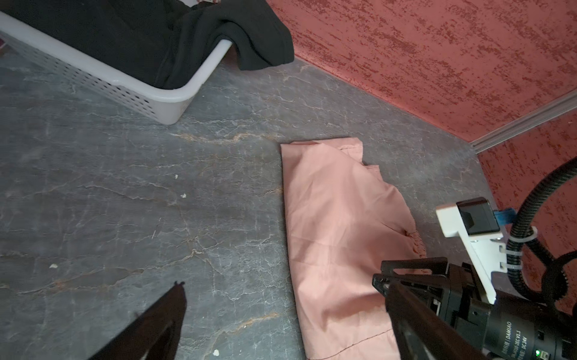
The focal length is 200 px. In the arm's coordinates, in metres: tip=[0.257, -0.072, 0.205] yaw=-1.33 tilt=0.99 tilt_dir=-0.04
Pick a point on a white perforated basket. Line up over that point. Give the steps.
White perforated basket: at (151, 98)
Going straight down, the gripper lands at: (222, 292)
Error right in the picture ≈ -0.108 m
Error up in the picture ≈ 0.168 m
Picture right, in the arm's axes = (cos(yaw), sin(yaw)) = (cos(-1.33), sin(-1.33)) = (0.238, -0.971)
Picture up, in the arm's axes = (-sin(yaw), cos(yaw)) = (0.971, 0.238)
Move = error right × picture right + error up × picture up = -0.108 × (0.238, -0.971) + 0.168 × (0.971, 0.238) = (0.137, 0.145) m
Target = tip + move = (0.257, -0.072) + (0.137, 0.145) = (0.394, 0.073) m
Length of the move = √(0.137² + 0.145²) = 0.199 m
Lined up already (within 0.02 m)? 0.199 ≥ 0.02, so no
